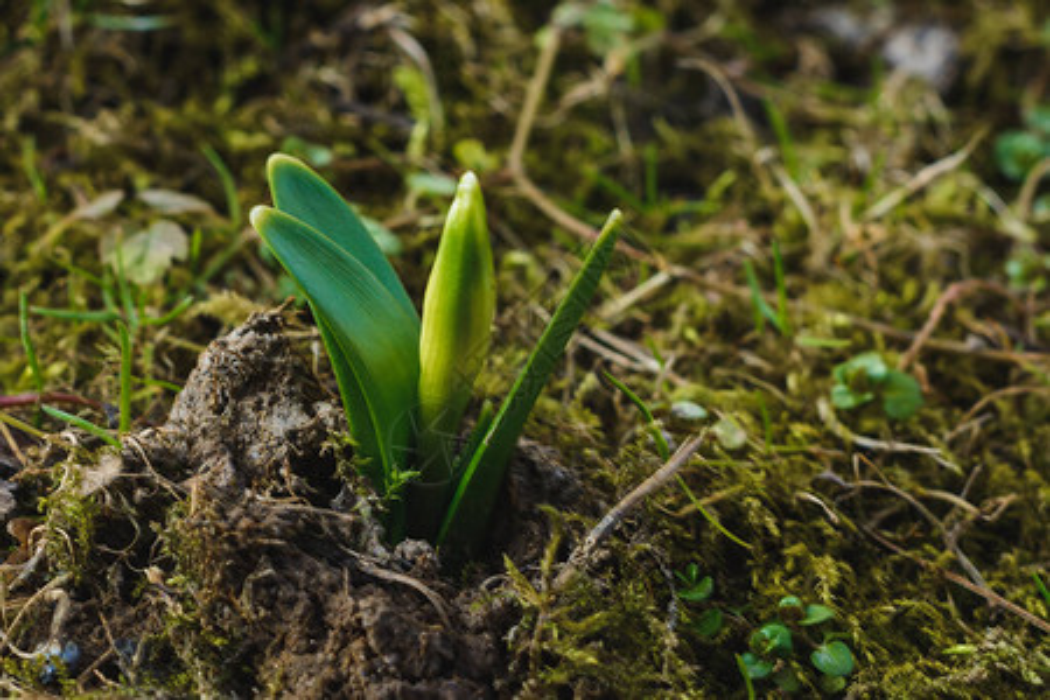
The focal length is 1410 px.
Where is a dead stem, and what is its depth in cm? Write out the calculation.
Position in the image: (626, 509)
Opposite edges: (554, 584), (701, 435)
Apparent size = √((701 − 554)² + (584 − 435)²) = 209 px
True size ≈ 4.1 cm
Depth = focal length × true size / apparent size = 1410 × 4.1 / 209 = 27.7 cm
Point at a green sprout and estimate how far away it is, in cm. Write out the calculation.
Position in the image: (416, 351)
Opposite edges: (295, 159), (486, 528)
Apparent size = √((486 − 295)² + (528 − 159)²) = 416 px
True size ≈ 7.9 cm
Depth = focal length × true size / apparent size = 1410 × 7.9 / 416 = 26.8 cm
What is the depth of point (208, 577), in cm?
26.2
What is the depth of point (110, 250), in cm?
36.3
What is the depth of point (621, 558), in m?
0.282
